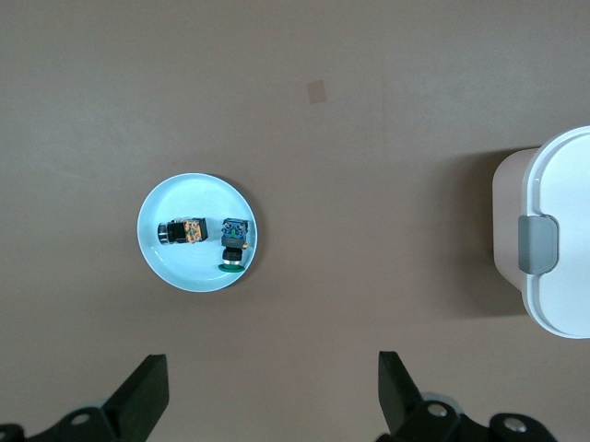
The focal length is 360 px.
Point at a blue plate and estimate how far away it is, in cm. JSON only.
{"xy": [161, 262], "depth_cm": 56.2}
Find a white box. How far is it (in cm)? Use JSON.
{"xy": [562, 239], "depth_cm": 38.0}
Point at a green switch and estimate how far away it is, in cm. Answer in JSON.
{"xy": [235, 243], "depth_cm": 52.9}
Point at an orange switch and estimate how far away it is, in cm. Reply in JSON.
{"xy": [182, 231], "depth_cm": 52.8}
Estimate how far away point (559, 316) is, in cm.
39.6
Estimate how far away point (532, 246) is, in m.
0.38
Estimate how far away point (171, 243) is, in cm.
54.6
